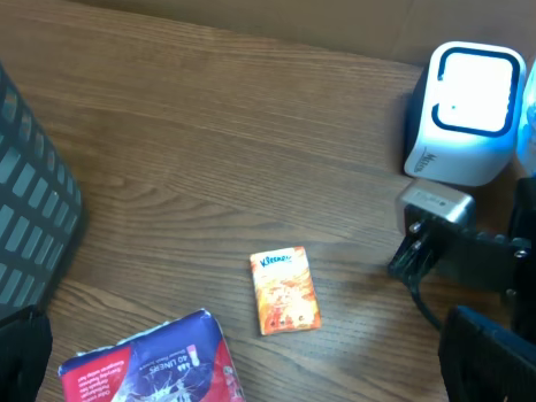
- If you tore the picture into two strips with a vertical tear separating the small orange packet at (281, 276) from the red-and-blue liner pack, which strip would the small orange packet at (281, 276) be on, the left or right strip?
= right
- If you had to point to where the red-and-blue liner pack is, would you point right or left of centre?
= left
